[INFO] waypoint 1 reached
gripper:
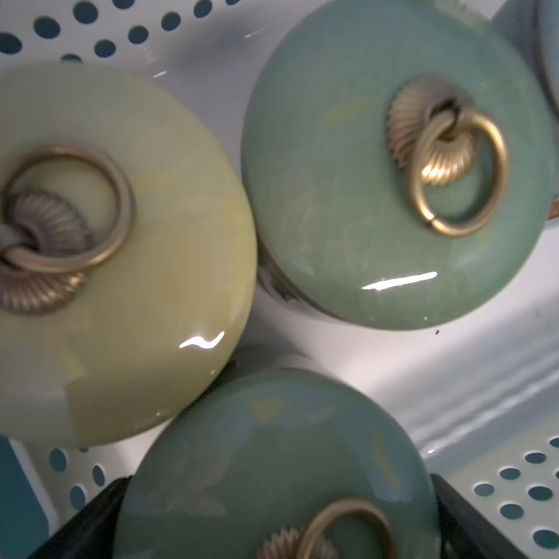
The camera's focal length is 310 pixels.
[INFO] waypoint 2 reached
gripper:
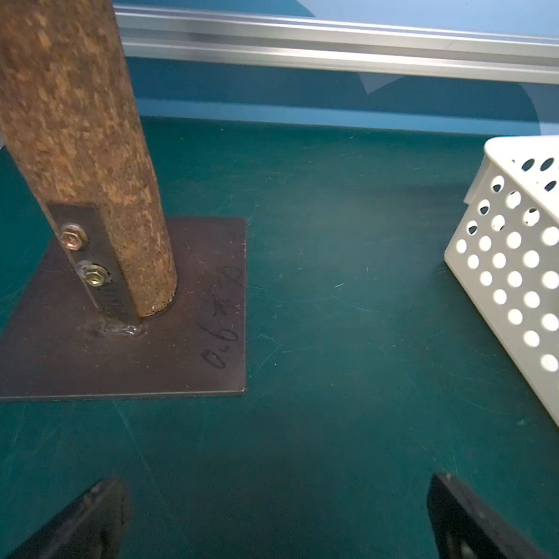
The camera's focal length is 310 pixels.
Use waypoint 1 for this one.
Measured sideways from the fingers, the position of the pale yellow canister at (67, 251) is 4 cm to the left.
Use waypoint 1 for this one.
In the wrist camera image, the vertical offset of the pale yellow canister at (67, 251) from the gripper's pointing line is 7 cm up.
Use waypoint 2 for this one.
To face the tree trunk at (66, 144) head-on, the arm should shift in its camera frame up.
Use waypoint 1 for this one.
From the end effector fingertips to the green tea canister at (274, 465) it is 3 cm.
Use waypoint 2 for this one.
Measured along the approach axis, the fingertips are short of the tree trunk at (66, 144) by 5 cm.
